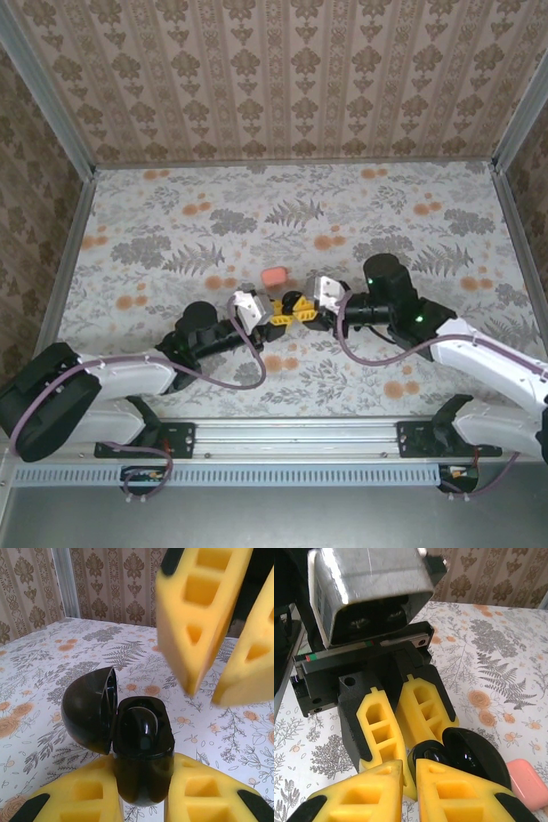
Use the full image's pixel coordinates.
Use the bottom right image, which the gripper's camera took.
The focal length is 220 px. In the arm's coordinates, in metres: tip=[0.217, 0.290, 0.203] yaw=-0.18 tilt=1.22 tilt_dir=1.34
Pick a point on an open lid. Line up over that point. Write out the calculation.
Open lid: pixel (474, 759)
Spot straight below the gripper: (404, 785)
Error right in the image: about 0.029 m
Error up in the image: about 0.006 m
Image right, in the arm's axes = (cos(yaw), sin(yaw)) = (cos(-0.18), sin(-0.18)) = (0.984, -0.179)
Image up, in the arm's axes = (-sin(yaw), cos(yaw)) = (0.179, 0.984)
Move = error right * image right + error up * image up = 0.029 * (0.984, -0.179) + 0.006 * (0.179, 0.984) = (0.030, 0.001) m
New position = tip + move = (0.217, 0.290) + (0.030, 0.001) = (0.247, 0.291) m
Length of the move = sqrt(0.030^2 + 0.001^2) = 0.030 m
Lined up to begin with (within 0.02 m)? 0.030 >= 0.02, so no
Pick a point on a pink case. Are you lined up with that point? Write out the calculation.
Pink case: pixel (528, 782)
Spot straight below the gripper: (404, 785)
Error right in the image: about 0.176 m
Error up in the image: about 0.065 m
Image right, in the arm's axes = (cos(yaw), sin(yaw)) = (cos(-0.18), sin(-0.18)) = (0.984, -0.179)
Image up, in the arm's axes = (-sin(yaw), cos(yaw)) = (0.179, 0.984)
Move = error right * image right + error up * image up = 0.176 * (0.984, -0.179) + 0.065 * (0.179, 0.984) = (0.185, 0.032) m
New position = tip + move = (0.217, 0.290) + (0.185, 0.032) = (0.402, 0.322) m
Length of the move = sqrt(0.185^2 + 0.032^2) = 0.188 m
Lined up (within 0.02 m)? 0.188 >= 0.02, so no
